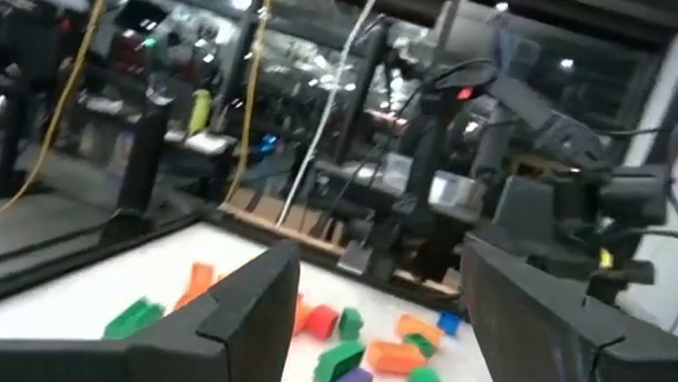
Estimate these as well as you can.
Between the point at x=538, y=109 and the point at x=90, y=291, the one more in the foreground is the point at x=90, y=291.
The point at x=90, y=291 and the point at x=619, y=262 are 64.9 centimetres apart.
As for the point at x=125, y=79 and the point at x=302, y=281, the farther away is the point at x=125, y=79.
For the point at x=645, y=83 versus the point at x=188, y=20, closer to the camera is the point at x=645, y=83.
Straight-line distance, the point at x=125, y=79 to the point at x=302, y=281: 166.3 centimetres.
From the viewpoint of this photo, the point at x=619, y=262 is 55.1 centimetres away.
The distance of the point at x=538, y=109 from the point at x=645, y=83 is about 143.5 centimetres.
